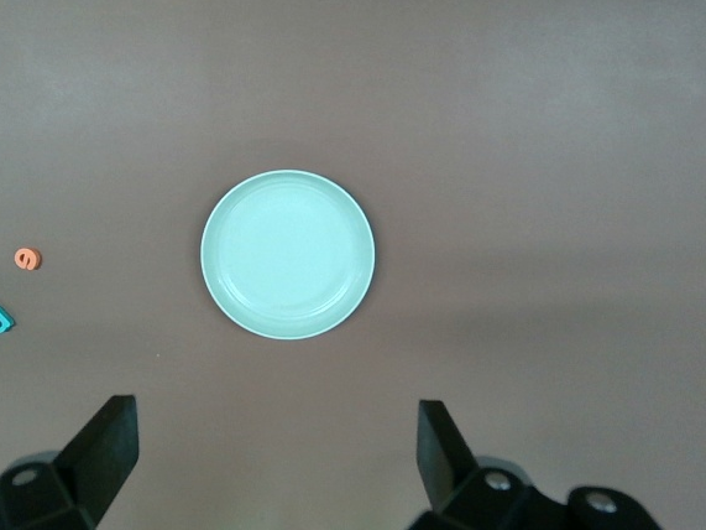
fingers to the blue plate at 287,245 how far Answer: 40.5 cm
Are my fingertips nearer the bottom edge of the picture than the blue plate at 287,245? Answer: yes
